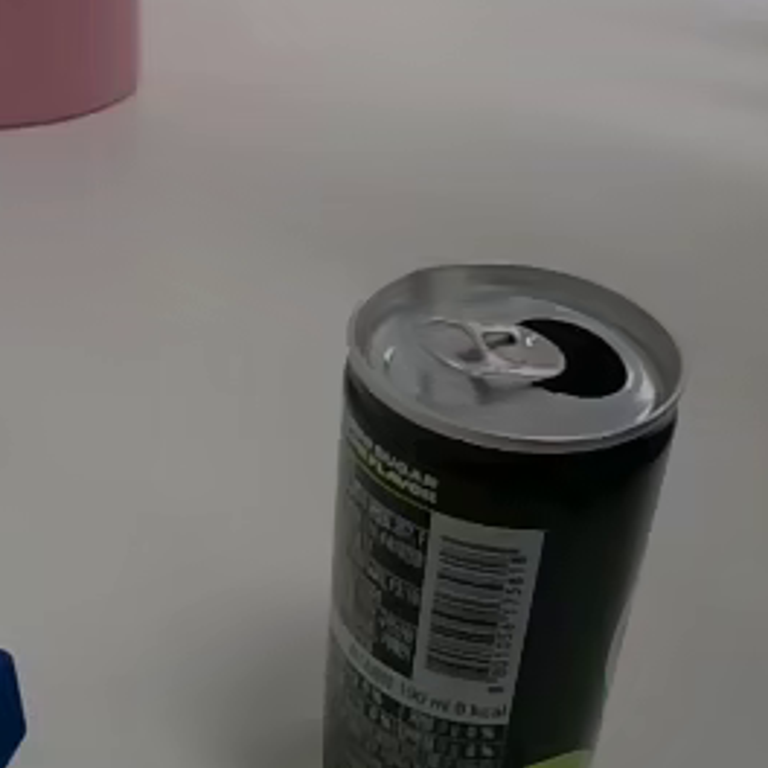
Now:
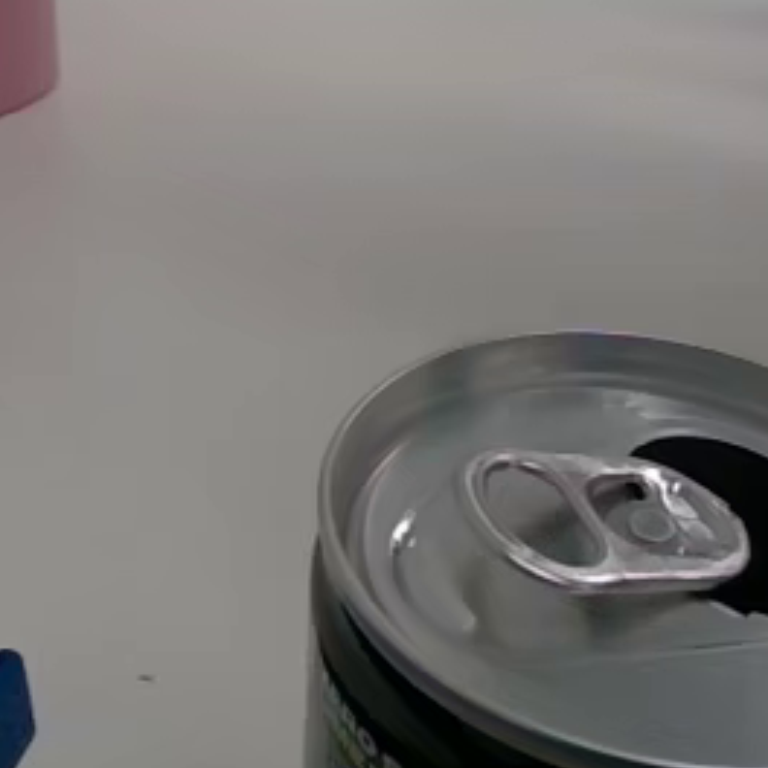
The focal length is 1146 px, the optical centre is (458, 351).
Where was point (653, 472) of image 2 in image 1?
[521, 332]
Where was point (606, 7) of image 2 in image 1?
[615, 20]
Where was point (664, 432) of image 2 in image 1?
[532, 315]
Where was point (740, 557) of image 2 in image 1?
[559, 368]
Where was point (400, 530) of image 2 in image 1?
[388, 353]
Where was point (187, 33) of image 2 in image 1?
[248, 40]
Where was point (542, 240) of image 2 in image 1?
[535, 222]
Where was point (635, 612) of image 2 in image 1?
[503, 391]
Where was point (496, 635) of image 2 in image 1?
[429, 391]
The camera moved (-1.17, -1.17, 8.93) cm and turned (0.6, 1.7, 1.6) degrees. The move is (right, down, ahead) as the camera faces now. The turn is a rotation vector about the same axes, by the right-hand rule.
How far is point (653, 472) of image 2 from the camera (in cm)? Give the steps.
Same point in image 1: (521, 332)
Lens distortion: small
With the camera's turn undone = (521, 332) rotated by (-0.6, -1.7, -1.6) degrees = (487, 343)
Parallax in x = 487 - 653 = -166 px
Pixels from centre = 487 - 458 = 29 px
Depth = (focal length * move right - pixels from centre * move ahead) / parallax = (1146 * (-1.17) - 29 * 8.93) / (-166) = (-1340.82 - 258.97) / (-166) = -1599.79 / (-166) = 9.6 cm
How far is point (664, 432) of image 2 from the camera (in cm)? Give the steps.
Same point in image 1: (532, 315)
Lens distortion: small
With the camera's turn undone = (532, 315) rotated by (-0.6, -1.7, -1.6) degrees = (497, 325)
Parallax in x = 497 - 664 = -167 px
Pixels from centre = 497 - 458 = 39 px
Depth = (focal length * move right - pixels from centre * move ahead) / parallax = (1146 * (-1.17) - 39 * 8.93) / (-167) = (-1340.82 - 348.27) / (-167) = -1689.09 / (-167) = 10.1 cm
